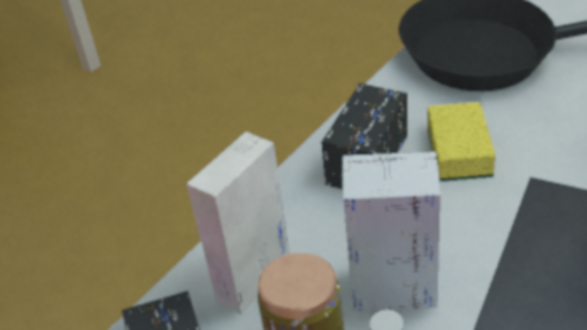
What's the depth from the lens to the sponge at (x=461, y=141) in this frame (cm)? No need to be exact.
111
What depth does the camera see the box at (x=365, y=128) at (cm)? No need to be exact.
109
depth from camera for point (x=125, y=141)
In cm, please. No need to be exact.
248
